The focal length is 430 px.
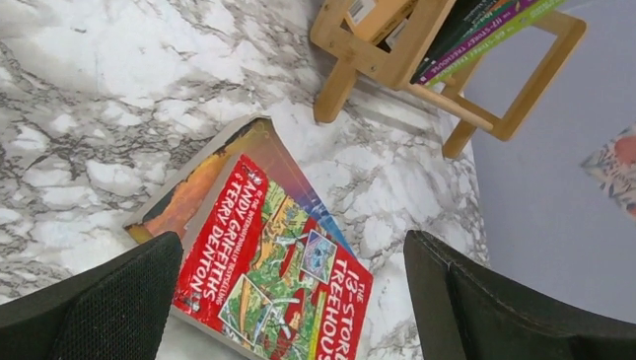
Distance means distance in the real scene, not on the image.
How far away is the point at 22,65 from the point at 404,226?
476 millimetres

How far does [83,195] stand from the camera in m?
0.283

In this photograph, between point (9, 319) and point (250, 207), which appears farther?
point (250, 207)

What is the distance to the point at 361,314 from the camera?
1.340 feet

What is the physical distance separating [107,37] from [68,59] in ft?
0.123

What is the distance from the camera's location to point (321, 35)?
494mm

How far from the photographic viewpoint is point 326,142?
0.502 meters

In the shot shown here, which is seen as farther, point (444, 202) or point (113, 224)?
point (444, 202)

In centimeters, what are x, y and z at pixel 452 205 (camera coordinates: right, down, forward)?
(23.1, 4.5, 73.9)

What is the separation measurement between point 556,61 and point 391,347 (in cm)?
48.3

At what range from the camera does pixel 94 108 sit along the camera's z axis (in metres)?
0.300

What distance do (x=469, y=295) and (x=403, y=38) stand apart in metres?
0.373

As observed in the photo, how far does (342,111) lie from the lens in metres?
0.540

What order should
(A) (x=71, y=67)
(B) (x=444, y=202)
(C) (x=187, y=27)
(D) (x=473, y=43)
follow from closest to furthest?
(A) (x=71, y=67)
(C) (x=187, y=27)
(D) (x=473, y=43)
(B) (x=444, y=202)

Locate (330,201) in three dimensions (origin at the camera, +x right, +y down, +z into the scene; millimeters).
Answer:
(15, 25, 484)

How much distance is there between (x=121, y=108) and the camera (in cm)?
31.7

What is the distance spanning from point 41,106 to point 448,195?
2.016 ft

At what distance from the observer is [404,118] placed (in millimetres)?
667

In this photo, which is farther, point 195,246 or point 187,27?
point 187,27

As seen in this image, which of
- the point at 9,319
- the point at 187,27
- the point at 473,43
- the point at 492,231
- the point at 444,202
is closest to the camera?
the point at 9,319

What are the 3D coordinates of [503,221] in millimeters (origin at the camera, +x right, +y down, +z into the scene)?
(371, 83, 856)

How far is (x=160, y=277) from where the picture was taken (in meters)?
0.123

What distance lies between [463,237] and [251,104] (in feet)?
1.618
